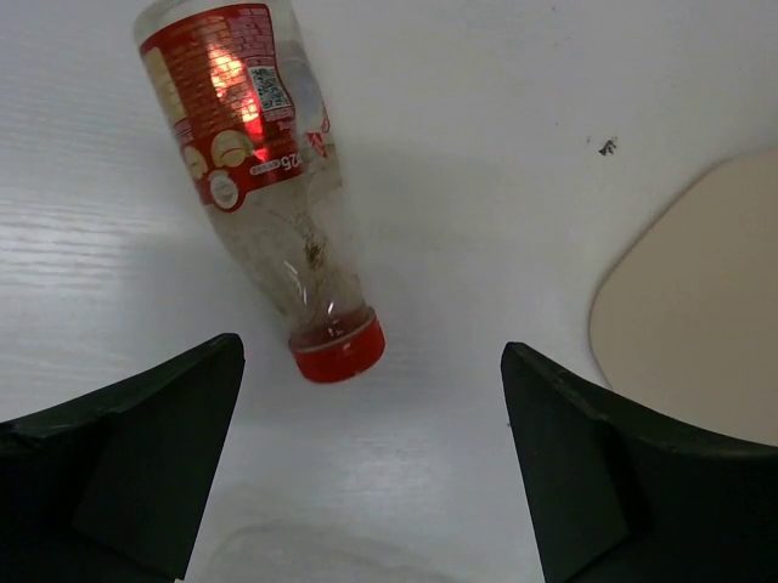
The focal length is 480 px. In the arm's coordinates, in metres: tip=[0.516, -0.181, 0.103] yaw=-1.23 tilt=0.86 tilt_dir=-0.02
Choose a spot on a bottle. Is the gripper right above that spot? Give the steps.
Bottle: pixel (236, 85)
Where the gripper would land: (332, 327)
Error right in the picture ≈ -0.036 m
Error up in the picture ≈ 0.083 m
Picture right, in the arm's axes = (cos(yaw), sin(yaw)) = (cos(-1.23), sin(-1.23)) = (0.334, -0.942)
Picture up, in the arm's axes = (-sin(yaw), cos(yaw)) = (0.942, 0.334)
Move = error right · picture right + error up · picture up = -0.036 · (0.334, -0.942) + 0.083 · (0.942, 0.334) = (0.066, 0.062) m
New position = tip + move = (0.516, -0.181) + (0.066, 0.062) = (0.582, -0.119) m
Length of the move = √(0.066² + 0.062²) = 0.091 m
Lined up (within 0.02 m)? 0.091 ≥ 0.02, so no
